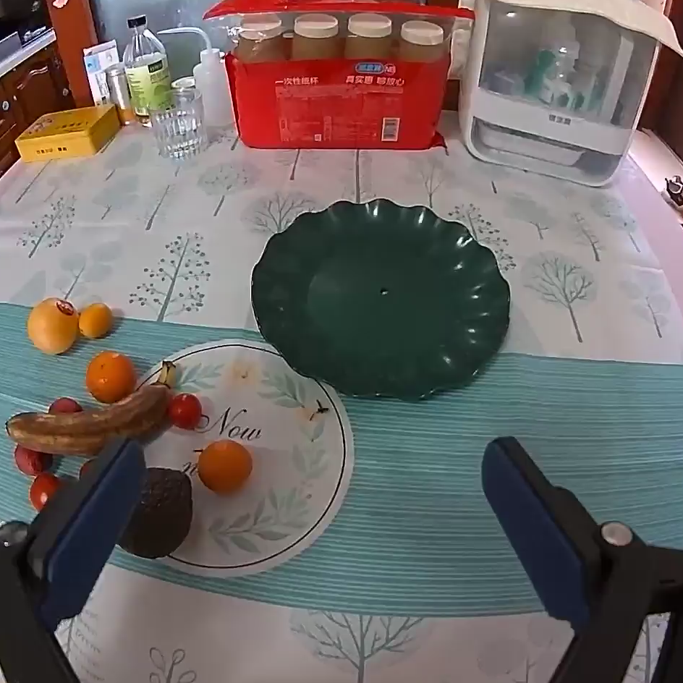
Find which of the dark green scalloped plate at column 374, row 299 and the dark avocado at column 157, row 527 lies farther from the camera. The dark green scalloped plate
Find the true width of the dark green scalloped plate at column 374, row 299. Approximately 9.4 inches
